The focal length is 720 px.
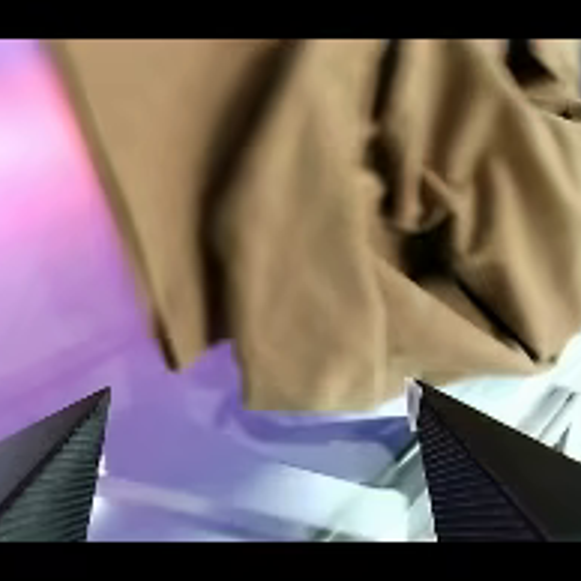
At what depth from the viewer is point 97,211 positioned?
0.876 feet

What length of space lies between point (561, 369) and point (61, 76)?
76.7 cm

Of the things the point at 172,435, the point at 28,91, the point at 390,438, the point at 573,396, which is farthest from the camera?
the point at 573,396

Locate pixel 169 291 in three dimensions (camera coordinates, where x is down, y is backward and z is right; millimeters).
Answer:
(1, -305, -52)

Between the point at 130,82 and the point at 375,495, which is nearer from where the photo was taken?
the point at 130,82

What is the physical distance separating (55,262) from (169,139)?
67 mm

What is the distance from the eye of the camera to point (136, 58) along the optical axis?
0.26m

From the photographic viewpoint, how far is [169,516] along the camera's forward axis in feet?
1.16

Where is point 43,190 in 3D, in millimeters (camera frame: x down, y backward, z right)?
(-35, -247, -86)

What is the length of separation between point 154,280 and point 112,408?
58mm

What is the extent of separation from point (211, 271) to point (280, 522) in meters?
0.20

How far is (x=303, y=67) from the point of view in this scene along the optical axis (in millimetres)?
293

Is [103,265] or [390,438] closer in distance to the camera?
[103,265]

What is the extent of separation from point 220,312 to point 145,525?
0.359ft

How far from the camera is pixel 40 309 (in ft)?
0.85

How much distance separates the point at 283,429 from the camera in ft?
1.37

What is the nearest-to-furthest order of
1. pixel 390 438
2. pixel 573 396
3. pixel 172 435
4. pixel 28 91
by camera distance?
pixel 28 91 → pixel 172 435 → pixel 390 438 → pixel 573 396

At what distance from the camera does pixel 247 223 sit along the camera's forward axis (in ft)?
1.00

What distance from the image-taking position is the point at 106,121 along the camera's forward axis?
25.7 cm

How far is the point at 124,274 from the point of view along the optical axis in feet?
0.94

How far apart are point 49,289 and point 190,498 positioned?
6.05 inches

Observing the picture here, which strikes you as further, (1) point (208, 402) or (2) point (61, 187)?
(1) point (208, 402)

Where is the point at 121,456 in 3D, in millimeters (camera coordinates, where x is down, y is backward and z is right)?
(74, -315, -75)
